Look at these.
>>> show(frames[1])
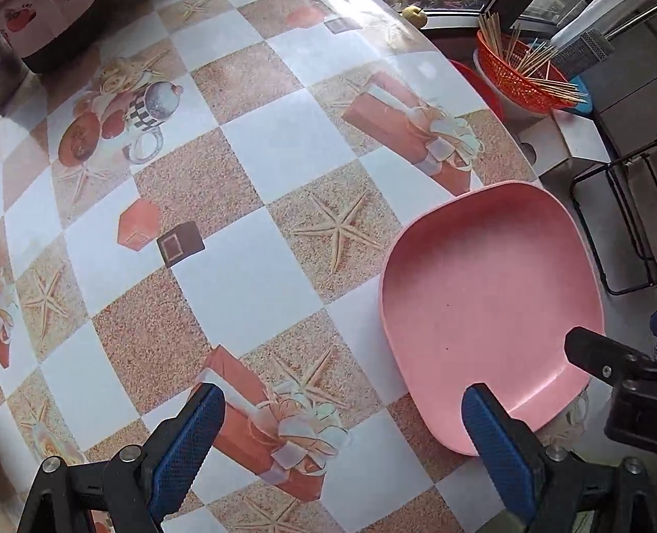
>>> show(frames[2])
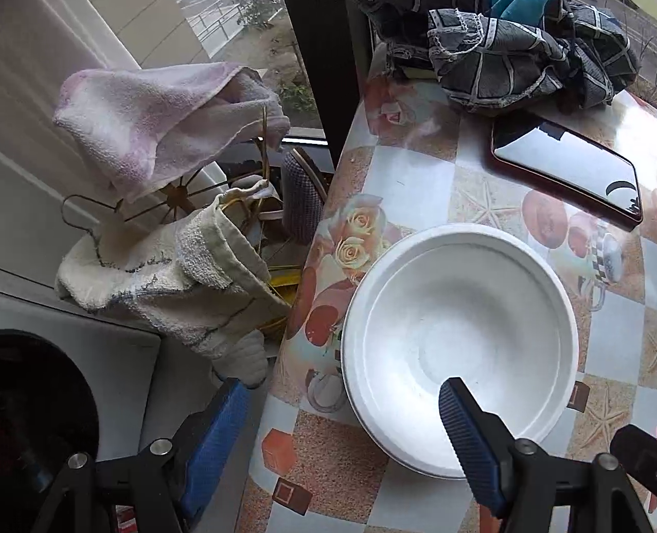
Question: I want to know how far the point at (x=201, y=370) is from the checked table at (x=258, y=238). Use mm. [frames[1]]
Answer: 76

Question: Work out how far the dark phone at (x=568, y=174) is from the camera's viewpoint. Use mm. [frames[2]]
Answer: 192

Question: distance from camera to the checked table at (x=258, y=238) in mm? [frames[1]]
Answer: 167

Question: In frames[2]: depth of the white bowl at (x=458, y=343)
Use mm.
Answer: 177

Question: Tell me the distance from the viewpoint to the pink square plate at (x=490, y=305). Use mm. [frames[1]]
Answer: 168

